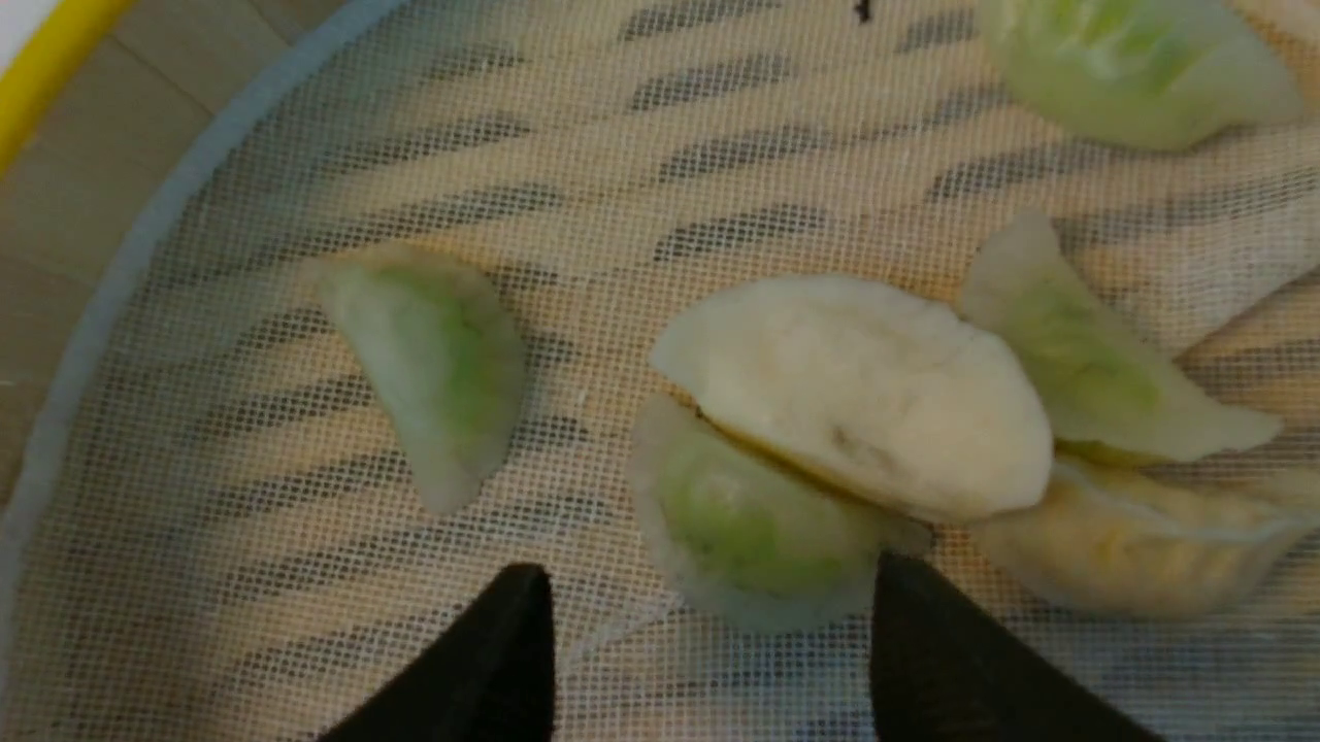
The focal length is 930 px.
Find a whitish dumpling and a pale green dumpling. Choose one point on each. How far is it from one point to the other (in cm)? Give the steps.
Whitish dumpling: at (866, 396), depth ≈ 13.0 cm
Pale green dumpling: at (743, 526), depth ≈ 13.4 cm
Gap across the image ≈ 2.5 cm
Depth gap = 13.4 - 13.0 = 0.4 cm
Total distance = sqrt(gap across the image^2 + depth gap^2) = sqrt(2.5^2 + 0.4^2) = 2.5 cm
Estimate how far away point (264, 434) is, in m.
0.155
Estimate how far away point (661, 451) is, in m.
0.145
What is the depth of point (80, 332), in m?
0.145
